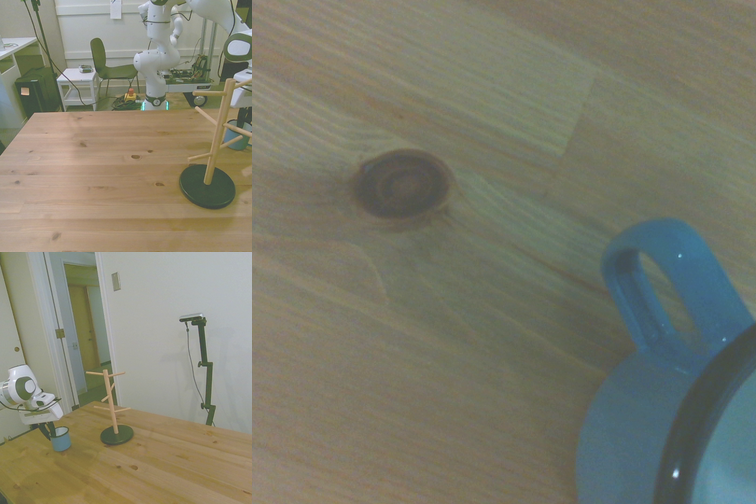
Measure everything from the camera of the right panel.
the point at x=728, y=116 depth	20.7 centimetres.
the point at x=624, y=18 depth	20.7 centimetres.
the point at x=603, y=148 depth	20.0 centimetres.
